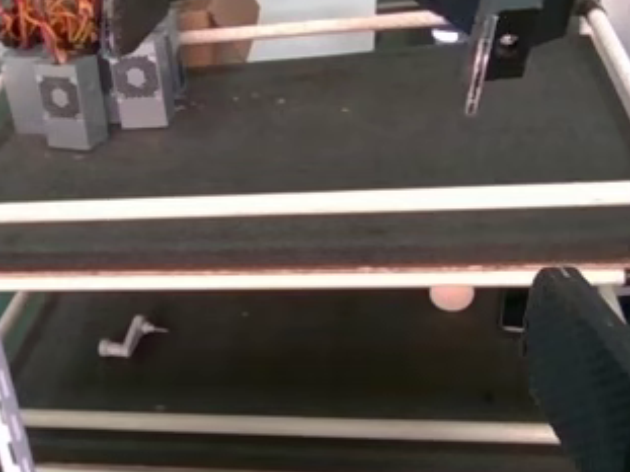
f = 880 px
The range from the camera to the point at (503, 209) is 116.5 centimeters.
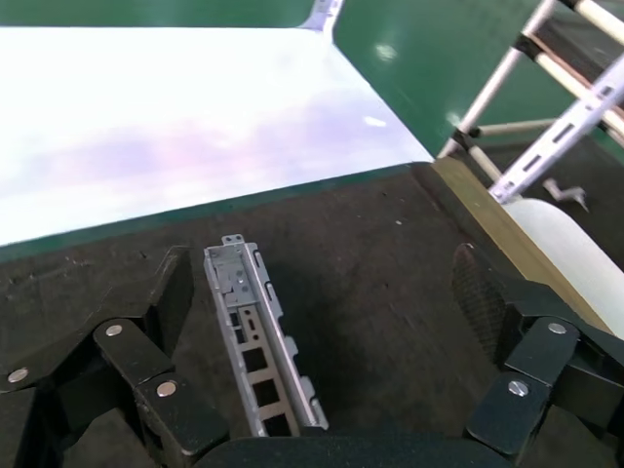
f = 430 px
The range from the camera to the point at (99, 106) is 40.5 centimeters.
